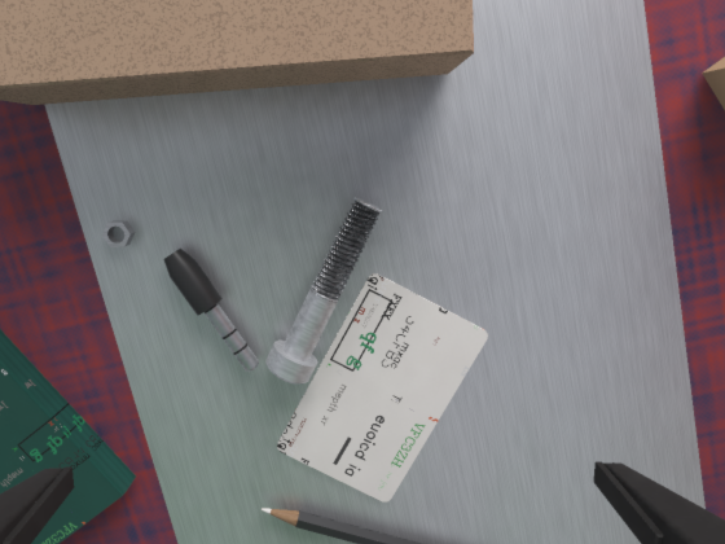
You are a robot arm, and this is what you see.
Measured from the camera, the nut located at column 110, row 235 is 21 cm away.
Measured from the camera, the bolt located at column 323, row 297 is 21 cm away.
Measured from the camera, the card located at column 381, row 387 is 23 cm away.
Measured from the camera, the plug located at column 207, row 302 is 21 cm away.
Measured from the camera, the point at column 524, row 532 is 24 cm away.
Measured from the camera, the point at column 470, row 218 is 22 cm away.
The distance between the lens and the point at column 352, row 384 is 23 cm.
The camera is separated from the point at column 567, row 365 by 23 cm.
